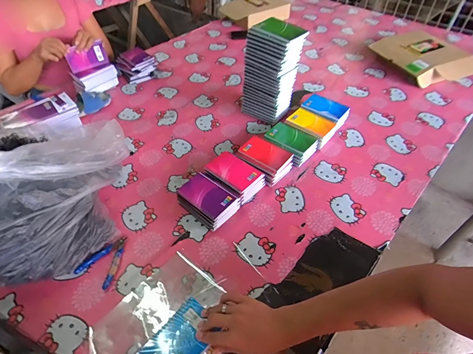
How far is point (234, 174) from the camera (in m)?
0.730
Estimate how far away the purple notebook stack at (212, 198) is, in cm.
71.0
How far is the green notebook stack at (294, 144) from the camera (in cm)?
84.7
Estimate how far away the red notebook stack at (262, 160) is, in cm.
80.6
